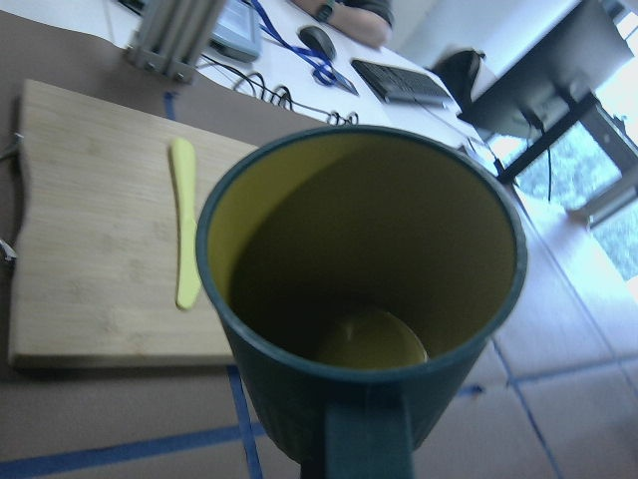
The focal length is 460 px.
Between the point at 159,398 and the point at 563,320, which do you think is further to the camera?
the point at 563,320

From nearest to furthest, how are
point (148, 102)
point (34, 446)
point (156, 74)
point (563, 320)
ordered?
point (34, 446), point (148, 102), point (156, 74), point (563, 320)

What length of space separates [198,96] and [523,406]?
0.534 m

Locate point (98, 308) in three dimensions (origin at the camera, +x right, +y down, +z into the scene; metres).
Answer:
(-0.140, 0.042, 0.293)

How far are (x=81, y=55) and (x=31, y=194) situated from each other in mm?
204

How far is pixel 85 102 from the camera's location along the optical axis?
39.4 centimetres

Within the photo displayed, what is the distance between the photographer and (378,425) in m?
0.089

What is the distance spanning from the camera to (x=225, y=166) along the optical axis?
18.02 inches

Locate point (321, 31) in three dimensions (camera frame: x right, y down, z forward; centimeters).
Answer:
(0.5, -52.3, 115.1)

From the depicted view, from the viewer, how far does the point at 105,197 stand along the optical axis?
34.8 centimetres

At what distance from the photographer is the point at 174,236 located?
1.200ft

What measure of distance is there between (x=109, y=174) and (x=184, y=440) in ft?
0.682

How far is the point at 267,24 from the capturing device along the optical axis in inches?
38.15

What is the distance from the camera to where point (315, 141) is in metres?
0.130

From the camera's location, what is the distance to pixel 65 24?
0.631 metres

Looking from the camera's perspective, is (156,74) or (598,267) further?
(598,267)

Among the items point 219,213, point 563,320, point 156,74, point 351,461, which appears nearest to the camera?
point 351,461

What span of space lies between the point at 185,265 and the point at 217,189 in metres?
0.249

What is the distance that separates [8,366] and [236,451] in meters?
0.148

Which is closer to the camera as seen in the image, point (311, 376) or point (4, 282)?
point (311, 376)

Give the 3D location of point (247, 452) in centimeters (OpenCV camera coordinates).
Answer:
(-4.9, 14.3, 31.6)

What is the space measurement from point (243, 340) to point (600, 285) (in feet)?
3.857

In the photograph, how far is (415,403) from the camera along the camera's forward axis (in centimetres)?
9.6
